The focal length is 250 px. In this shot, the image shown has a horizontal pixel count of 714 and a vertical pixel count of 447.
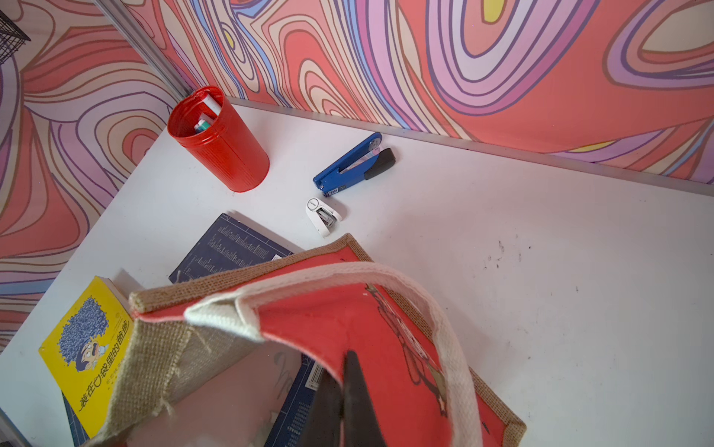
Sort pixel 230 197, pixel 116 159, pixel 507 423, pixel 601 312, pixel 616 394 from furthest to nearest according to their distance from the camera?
pixel 116 159 > pixel 230 197 > pixel 601 312 > pixel 616 394 > pixel 507 423

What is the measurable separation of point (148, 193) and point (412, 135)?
606 mm

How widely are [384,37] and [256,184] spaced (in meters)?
0.341

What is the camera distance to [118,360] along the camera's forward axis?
1.298 feet

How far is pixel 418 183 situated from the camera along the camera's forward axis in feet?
1.488

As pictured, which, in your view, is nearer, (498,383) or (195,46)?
(498,383)

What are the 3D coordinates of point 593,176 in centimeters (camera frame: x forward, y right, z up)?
(39.7, 39.6, 6.9)

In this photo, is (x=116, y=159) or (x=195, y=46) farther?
(x=116, y=159)

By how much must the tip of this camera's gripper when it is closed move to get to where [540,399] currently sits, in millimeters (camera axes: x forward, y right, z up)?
(211, 240, -151)

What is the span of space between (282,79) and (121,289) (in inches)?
20.53

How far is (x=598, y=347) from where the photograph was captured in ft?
1.032

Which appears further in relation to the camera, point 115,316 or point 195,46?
point 195,46

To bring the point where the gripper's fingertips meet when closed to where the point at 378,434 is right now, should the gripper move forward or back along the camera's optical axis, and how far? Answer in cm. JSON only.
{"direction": "back", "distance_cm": 3.6}

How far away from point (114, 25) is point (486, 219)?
87.5 cm

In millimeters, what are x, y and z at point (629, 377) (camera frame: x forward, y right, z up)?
(298, 340, -171)

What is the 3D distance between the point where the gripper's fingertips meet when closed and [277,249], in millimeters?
350

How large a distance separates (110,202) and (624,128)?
106.3cm

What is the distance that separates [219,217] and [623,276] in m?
0.643

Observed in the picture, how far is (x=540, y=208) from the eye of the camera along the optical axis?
0.395 meters

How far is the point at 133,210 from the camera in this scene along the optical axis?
1.863 ft

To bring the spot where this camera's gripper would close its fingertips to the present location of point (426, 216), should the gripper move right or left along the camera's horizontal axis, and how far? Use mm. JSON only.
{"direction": "right", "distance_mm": 138}

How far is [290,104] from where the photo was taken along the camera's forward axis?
61.6cm

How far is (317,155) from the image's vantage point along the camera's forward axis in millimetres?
526

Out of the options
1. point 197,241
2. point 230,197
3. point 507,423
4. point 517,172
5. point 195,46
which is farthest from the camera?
point 195,46

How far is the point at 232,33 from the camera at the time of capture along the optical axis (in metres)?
0.511

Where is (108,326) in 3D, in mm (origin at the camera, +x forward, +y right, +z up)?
(423, -401, -164)

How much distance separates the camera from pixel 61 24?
19.56 inches
